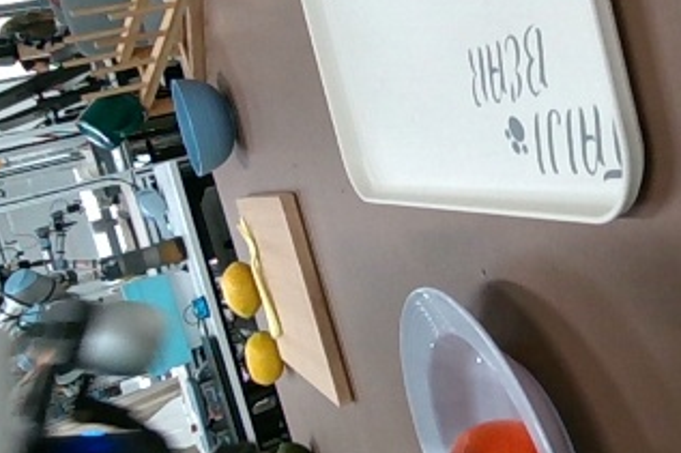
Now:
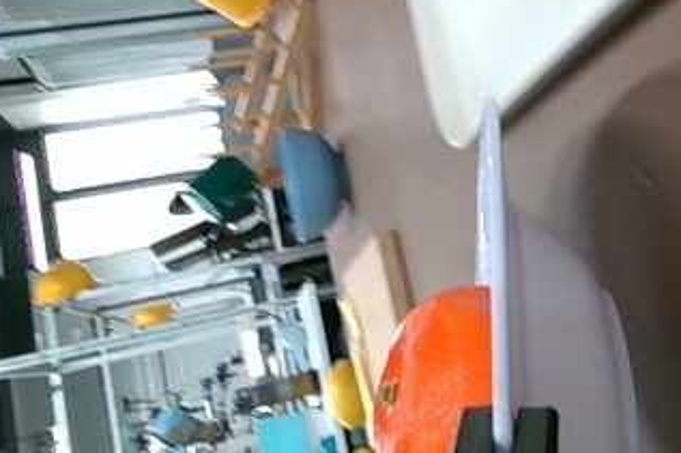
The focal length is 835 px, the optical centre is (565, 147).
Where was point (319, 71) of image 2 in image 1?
[203, 25]
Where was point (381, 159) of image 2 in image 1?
[280, 139]
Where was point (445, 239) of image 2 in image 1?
[346, 226]
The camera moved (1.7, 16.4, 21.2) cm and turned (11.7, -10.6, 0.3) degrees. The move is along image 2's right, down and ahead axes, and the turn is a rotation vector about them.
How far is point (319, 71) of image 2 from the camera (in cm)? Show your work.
In image 1: (203, 25)
Lens distortion: small
Without the rotation = (203, 25) rotated by (-11.7, 10.6, -0.3) degrees = (377, 200)
Parallax in y = 200 − 71 = 129 px
Pixels from centre = 200 − 147 = 53 px
Depth = (focal length × move down − pixels from centre × move ahead) ÷ parallax = (835 × 16.4 − 53 × 21.2) ÷ 129 = (13694 − 1123.6) ÷ 129 = 12570.4 ÷ 129 = 97.4 cm
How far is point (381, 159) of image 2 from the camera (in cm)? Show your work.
In image 1: (280, 139)
Lens distortion: small
Without the rotation = (280, 139) rotated by (-11.7, 10.6, -0.3) degrees = (441, 310)
Parallax in y = 310 − 159 = 151 px
Pixels from centre = 310 − 147 = 163 px
Depth = (focal length × move down − pixels from centre × move ahead) ÷ parallax = (835 × 16.4 − 163 × 21.2) ÷ 151 = (13694 − 3455.6) ÷ 151 = 10238.4 ÷ 151 = 67.8 cm
